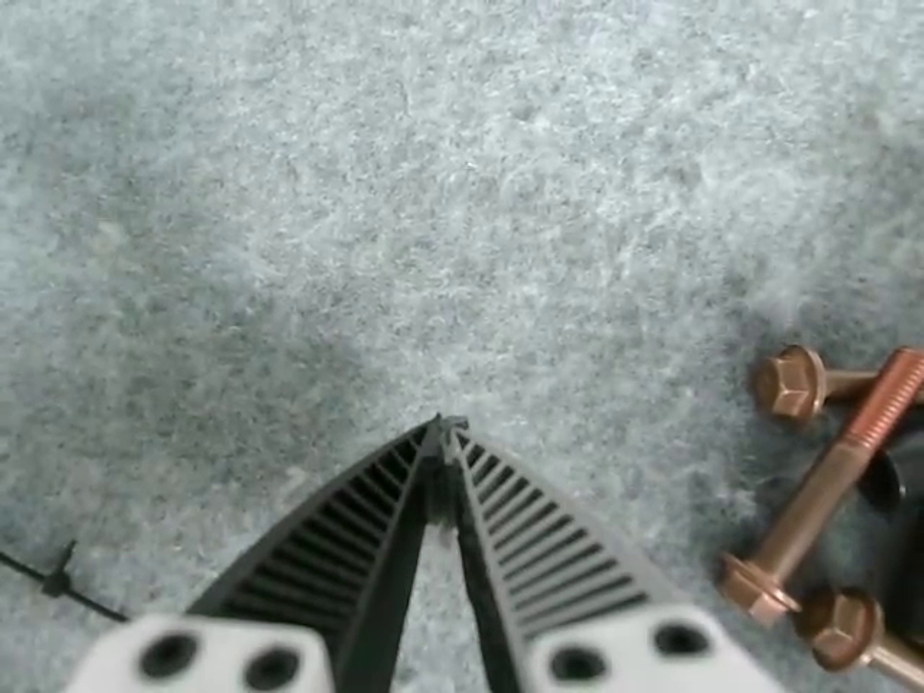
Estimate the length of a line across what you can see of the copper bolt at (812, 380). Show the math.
Actual size ≈ 1.6 cm
Edge pixels: (798, 420), (820, 359)
Apparent size = √((820 - 798)² + (420 - 359)²) = 65 px
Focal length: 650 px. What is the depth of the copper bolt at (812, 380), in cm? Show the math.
Depth = focal length · actual size / apparent size = 650 · 1.6 / 65 = 16.0 cm
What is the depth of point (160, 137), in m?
0.188
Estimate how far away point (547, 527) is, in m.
0.098
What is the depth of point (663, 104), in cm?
19.0
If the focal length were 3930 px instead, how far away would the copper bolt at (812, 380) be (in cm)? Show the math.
Depth = focal length · actual size / apparent size = 3930 · 1.6 / 65 = 96.7 cm
